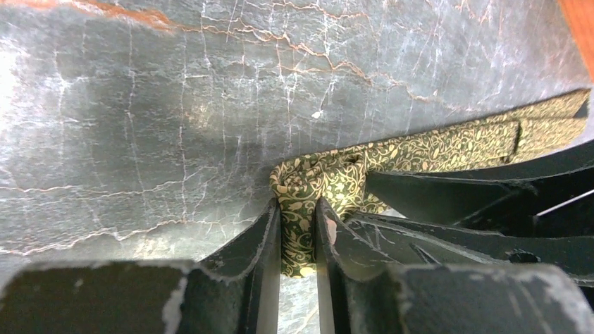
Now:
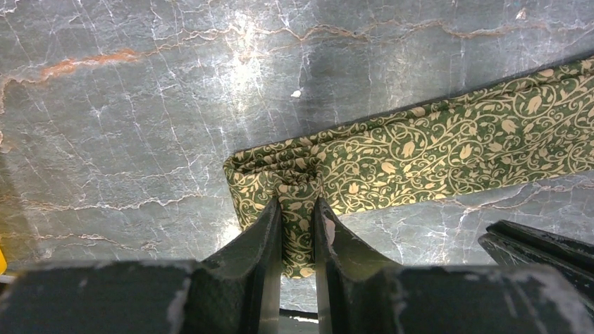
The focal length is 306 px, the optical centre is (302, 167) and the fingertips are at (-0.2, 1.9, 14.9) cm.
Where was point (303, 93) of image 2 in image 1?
[321, 115]
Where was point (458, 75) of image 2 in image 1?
[406, 123]
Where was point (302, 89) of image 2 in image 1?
[322, 111]
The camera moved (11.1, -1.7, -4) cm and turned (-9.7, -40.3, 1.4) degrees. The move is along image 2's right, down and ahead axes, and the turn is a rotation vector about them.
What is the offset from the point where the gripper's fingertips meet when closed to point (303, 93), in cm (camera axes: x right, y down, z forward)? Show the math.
Match in image 1: (321, 115)
Lens distortion: small
With the camera's turn undone = (321, 115) rotated by (9.7, 40.3, -1.4) degrees = (604, 20)
Disparity in x = 604 - 303 = 301 px
Pixels from centre = 604 - 302 = 302 px
Depth = (focal length · move right - pixels from centre · move ahead) / disparity = (306 · 11.1 - 302 · (-4)) / 301 = (3396.6 - (-1208)) / 301 = 4604.6 / 301 = 15.3 cm
Right of the camera = (x - centre x) · depth / focal length = (303 - 302) · 15.3 / 306 = 0.1 cm
Down from the camera = (y - centre y) · depth / focal length = (93 - 167) · 15.3 / 306 = -3.7 cm
From the fingertips = (right, down, depth) - fingertips = (0.1, -3.7, 15.3) - (-0.2, 1.9, 14.9) = (0.3, -5.6, 0.4) cm
Is that point where the fingertips would close? no
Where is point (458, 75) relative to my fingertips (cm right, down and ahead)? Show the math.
Match in image 1: (406, 123)
Lens distortion: small
With the camera's turn undone = (406, 123) rotated by (9.7, 40.3, -1.4) degrees = (837, -9)
Disparity in x = 837 - 458 = 379 px
Pixels from centre = 837 - 302 = 535 px
Depth = (focal length · move right - pixels from centre · move ahead) / disparity = (306 · 11.1 - 535 · (-4)) / 379 = (3396.6 - (-2140)) / 379 = 5536.6 / 379 = 14.6 cm
Right of the camera = (x - centre x) · depth / focal length = (458 - 302) · 14.6 / 306 = 7.4 cm
Down from the camera = (y - centre y) · depth / focal length = (75 - 167) · 14.6 / 306 = -4.4 cm
From the fingertips = (right, down, depth) - fingertips = (7.4, -4.4, 14.6) - (-0.2, 1.9, 14.9) = (7.6, -6.3, -0.3) cm
Is that point where the fingertips would close? no
